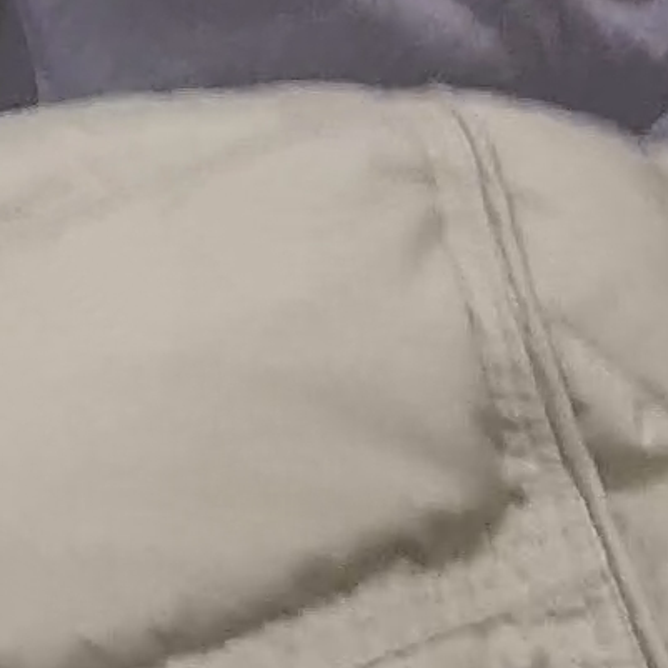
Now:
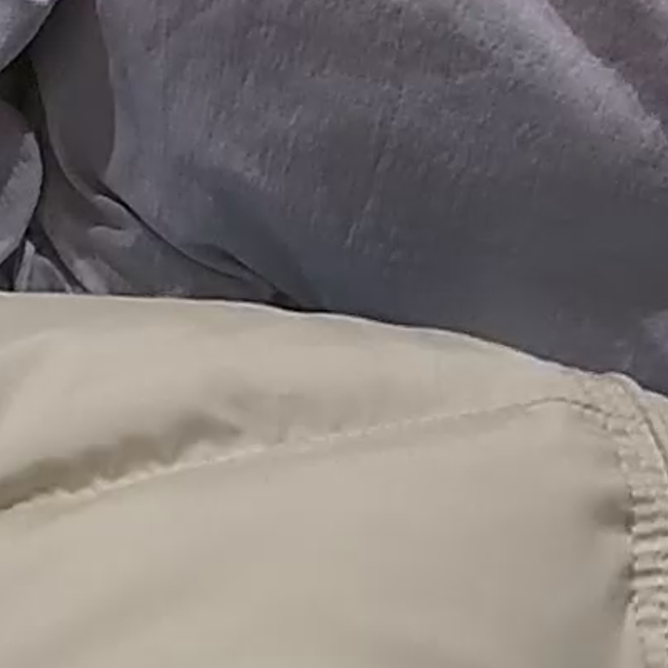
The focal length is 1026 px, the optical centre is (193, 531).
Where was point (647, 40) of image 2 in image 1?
out of view
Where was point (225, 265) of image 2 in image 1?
hidden
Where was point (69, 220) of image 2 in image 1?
hidden
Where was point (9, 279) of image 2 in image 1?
out of view
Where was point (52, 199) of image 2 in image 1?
out of view
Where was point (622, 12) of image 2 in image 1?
out of view
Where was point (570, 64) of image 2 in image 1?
out of view
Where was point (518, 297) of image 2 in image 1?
hidden
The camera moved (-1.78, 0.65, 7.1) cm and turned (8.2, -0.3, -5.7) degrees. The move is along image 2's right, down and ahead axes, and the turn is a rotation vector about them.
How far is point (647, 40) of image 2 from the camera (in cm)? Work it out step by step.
Match in image 1: out of view, so can't triangulate
Depth ≈ 25.2 cm
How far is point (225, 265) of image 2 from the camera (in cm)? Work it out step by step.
Match in image 1: hidden, so can't triangulate
Depth ≈ 31.5 cm
